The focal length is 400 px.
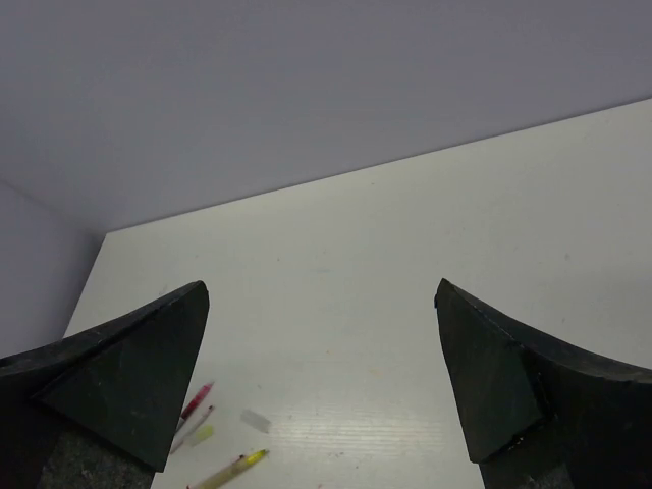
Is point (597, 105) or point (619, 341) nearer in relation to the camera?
point (619, 341)

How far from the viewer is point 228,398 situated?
0.550 meters

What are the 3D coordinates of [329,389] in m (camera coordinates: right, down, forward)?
(-0.006, 0.182, 0.493)

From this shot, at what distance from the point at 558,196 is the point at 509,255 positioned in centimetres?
9.8

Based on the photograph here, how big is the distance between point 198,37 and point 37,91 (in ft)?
0.933

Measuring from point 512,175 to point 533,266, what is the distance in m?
0.136

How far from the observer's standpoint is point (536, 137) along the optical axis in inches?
21.37

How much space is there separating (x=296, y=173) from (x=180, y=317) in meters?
0.579

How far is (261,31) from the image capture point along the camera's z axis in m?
0.470

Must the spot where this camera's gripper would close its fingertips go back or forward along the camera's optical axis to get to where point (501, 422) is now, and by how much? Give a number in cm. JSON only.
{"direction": "back", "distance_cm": 6.0}

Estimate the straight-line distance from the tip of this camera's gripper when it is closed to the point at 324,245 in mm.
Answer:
462

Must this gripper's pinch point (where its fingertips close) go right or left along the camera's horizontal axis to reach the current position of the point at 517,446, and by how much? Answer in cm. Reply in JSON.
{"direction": "right", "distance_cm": 4.3}

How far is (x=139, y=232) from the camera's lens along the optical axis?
0.854 metres

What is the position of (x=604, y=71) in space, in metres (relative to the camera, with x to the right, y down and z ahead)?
(0.325, -0.205, 0.475)

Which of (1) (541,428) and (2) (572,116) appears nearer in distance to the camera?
(1) (541,428)

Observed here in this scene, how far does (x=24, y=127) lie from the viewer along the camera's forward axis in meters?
0.646

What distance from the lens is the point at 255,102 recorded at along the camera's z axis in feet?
1.846

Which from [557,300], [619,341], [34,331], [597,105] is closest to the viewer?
[619,341]

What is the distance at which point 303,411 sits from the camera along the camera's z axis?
494 mm

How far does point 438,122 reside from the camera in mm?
564

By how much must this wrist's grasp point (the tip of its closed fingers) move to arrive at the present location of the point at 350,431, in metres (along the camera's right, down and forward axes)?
(0.025, 0.198, 0.308)

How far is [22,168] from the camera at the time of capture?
0.741 meters

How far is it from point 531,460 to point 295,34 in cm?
49.4

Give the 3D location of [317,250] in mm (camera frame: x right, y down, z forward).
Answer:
(-25, 11, 613)

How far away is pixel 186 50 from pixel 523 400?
0.550m

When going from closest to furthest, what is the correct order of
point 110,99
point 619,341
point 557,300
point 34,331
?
point 619,341 → point 557,300 → point 110,99 → point 34,331

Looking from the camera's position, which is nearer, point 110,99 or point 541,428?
point 541,428
